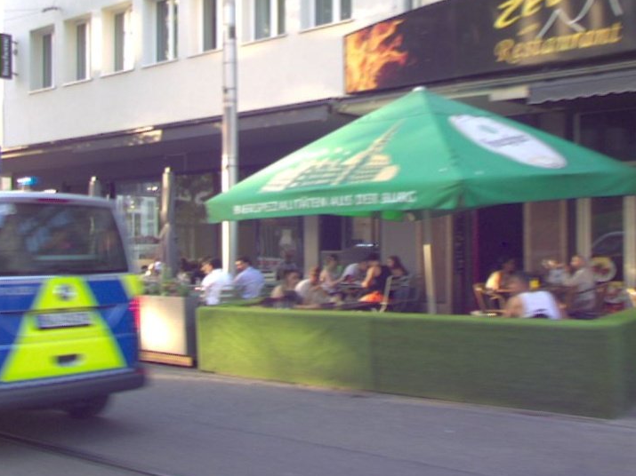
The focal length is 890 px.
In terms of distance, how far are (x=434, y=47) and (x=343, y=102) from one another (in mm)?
1671

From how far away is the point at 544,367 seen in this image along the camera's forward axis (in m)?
8.35

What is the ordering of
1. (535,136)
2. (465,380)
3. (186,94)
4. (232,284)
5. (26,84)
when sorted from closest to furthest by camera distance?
(465,380) < (535,136) < (232,284) < (186,94) < (26,84)

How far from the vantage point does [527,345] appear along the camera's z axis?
841cm

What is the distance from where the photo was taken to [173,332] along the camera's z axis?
278 inches

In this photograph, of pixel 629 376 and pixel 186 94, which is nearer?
pixel 629 376

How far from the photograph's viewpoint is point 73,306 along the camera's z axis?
6242mm

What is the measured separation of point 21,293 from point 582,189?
21.5 ft

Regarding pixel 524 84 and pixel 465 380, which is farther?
pixel 524 84

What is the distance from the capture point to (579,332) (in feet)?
26.7

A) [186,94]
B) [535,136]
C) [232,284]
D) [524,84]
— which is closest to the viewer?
[535,136]

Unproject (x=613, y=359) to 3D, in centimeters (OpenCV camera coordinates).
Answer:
(260, 104, 794)

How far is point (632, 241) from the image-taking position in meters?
13.5

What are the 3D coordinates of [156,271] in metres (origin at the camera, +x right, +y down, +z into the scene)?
(-1.27, 0.26, 6.92)

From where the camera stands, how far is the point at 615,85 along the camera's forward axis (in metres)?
10.9

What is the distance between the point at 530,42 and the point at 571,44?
53 cm

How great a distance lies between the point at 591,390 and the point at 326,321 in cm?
307

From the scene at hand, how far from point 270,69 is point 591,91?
8.21m

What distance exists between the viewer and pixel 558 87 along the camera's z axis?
11.4m

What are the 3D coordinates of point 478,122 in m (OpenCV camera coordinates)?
(1.87, -1.31, 10.48)

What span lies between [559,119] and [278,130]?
481 cm

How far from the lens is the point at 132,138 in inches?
675

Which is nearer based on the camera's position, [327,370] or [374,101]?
[327,370]
